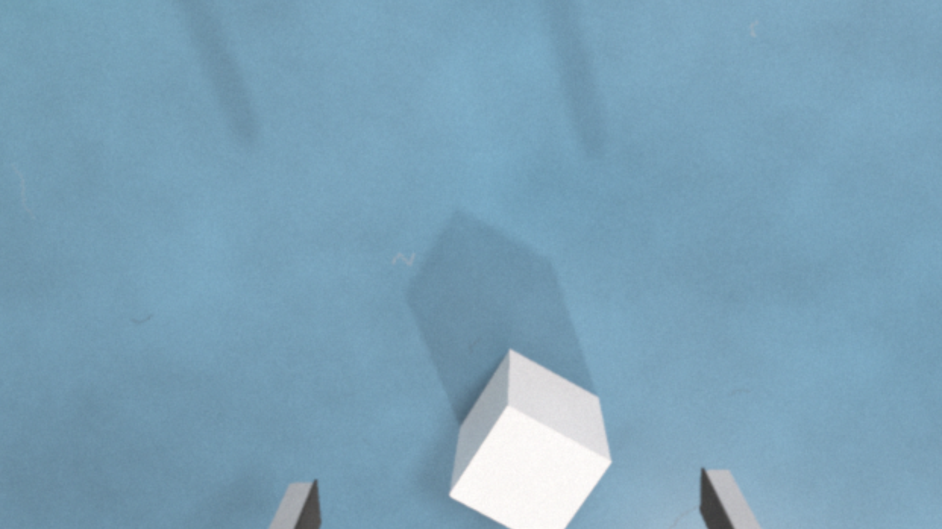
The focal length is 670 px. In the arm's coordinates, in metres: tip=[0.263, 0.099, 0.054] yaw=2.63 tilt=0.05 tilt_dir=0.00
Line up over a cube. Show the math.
Cube: pixel (530, 449)
Going straight down, the gripper lands at: (511, 440)
Gap right in the picture ≈ 0.004 m
Gap up in the picture ≈ -0.003 m
Picture right, in the arm's axes = (cos(yaw), sin(yaw)) = (cos(2.63), sin(2.63)) = (-0.872, 0.490)
Picture up, in the arm's axes = (-sin(yaw), cos(yaw)) = (-0.490, -0.872)
Move = gap right × picture right + gap up × picture up = 0.004 × (-0.872, 0.490) + (-0.003) × (-0.490, -0.872) = (-0.002, 0.005) m
Goal = tip + move = (0.263, 0.099) + (-0.002, 0.005) = (0.261, 0.104) m
Distance to move = √((-0.002)² + 0.005²) = 0.005 m
Lined up before moving (within 0.02 m)? 0.005 < 0.02, so yes
